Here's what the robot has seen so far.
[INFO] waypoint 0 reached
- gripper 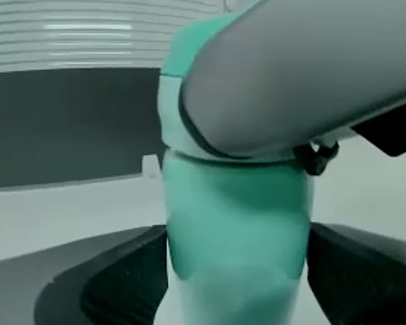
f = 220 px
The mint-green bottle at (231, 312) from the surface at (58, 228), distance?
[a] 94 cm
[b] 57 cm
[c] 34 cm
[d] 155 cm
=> c
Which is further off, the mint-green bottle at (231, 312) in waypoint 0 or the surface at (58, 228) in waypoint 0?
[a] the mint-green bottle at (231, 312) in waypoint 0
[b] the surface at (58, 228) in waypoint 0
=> b
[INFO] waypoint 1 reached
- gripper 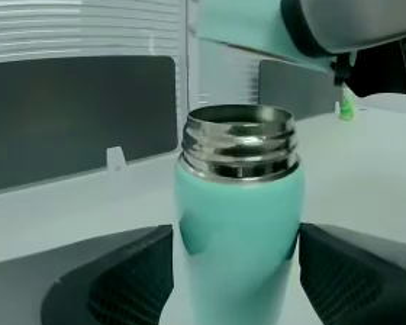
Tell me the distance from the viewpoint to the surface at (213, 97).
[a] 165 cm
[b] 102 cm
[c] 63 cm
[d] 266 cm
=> c
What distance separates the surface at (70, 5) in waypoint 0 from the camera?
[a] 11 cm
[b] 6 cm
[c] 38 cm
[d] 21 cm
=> c
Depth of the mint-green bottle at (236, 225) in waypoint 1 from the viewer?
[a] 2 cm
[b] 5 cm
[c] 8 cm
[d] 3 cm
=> c
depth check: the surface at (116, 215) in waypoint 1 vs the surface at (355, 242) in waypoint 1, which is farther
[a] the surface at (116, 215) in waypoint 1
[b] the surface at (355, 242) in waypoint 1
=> a
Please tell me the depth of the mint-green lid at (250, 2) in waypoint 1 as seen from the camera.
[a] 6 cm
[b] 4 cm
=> a
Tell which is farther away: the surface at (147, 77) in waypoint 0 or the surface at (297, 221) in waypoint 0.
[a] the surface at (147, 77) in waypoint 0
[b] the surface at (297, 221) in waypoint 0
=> a
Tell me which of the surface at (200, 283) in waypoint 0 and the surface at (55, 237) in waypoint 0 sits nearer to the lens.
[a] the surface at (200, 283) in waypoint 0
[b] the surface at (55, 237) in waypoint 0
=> a
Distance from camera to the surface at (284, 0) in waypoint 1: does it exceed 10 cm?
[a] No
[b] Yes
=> a
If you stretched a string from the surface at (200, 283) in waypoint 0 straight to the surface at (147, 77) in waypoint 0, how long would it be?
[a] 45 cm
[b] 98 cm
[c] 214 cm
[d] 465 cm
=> a
